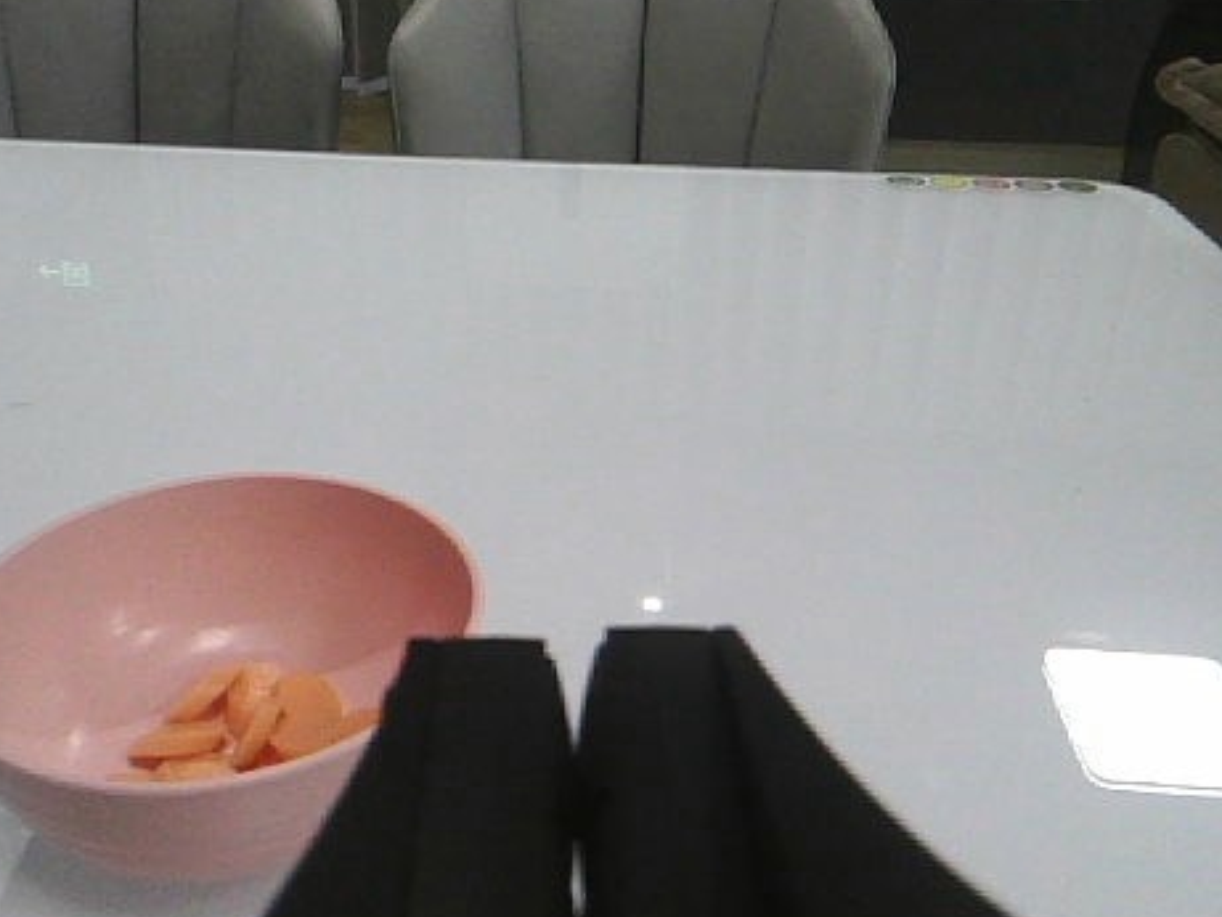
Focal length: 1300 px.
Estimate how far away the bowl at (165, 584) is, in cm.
36.0
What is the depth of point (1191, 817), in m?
0.363
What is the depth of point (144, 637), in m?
0.386
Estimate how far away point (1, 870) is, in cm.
33.1
